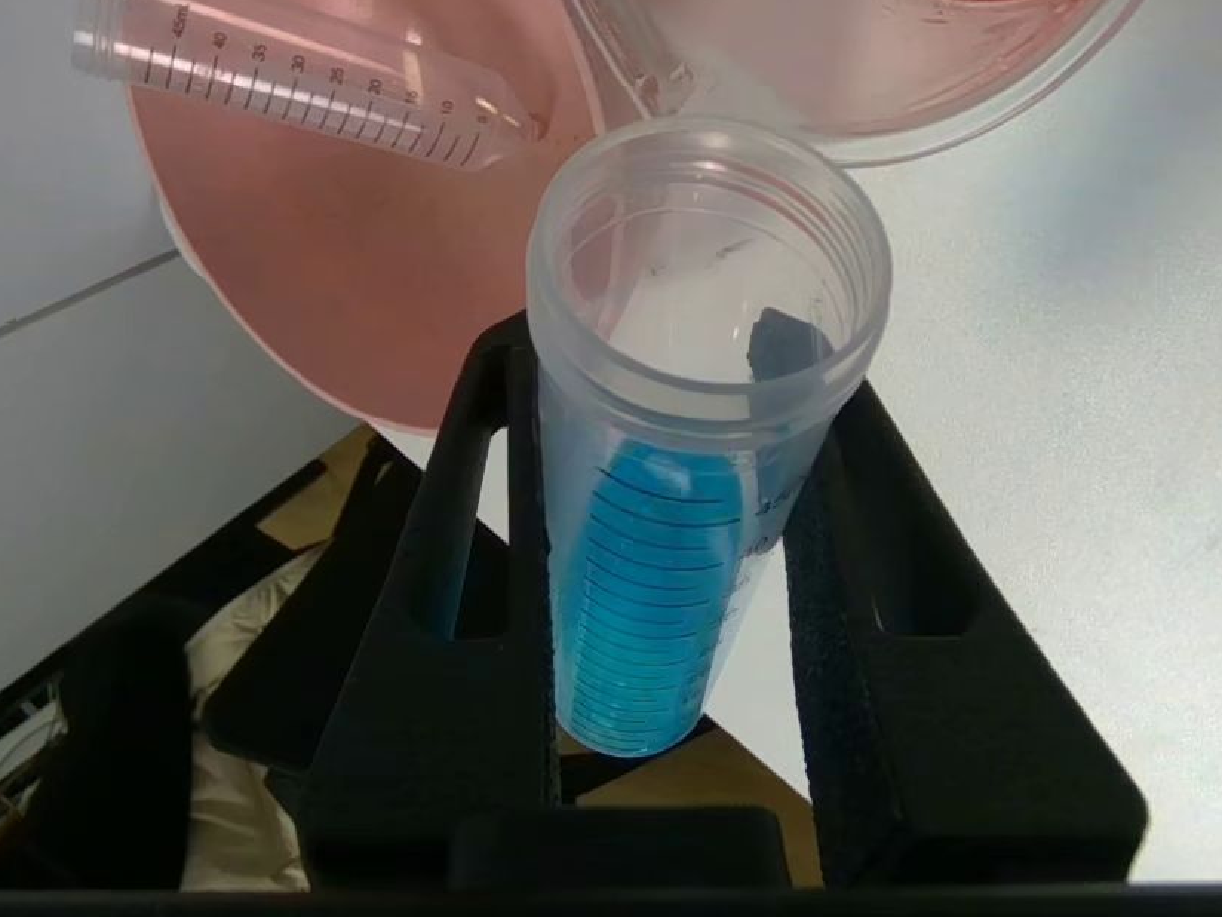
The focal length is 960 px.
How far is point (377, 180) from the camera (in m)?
0.291
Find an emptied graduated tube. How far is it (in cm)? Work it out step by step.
Pixel: (180, 31)
Edge pixels: (286, 122), (323, 14)
Span in the image = sqrt((323 - 286)**2 + (122 - 14)**2) = 114 px
Actual span ~ 2.7 cm
Depth = focal length * actual span / span in the image = 960 * 2.7 / 114 = 22.7 cm
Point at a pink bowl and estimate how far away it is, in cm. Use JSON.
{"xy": [352, 244], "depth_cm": 28.8}
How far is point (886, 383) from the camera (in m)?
0.261
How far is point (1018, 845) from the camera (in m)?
0.064
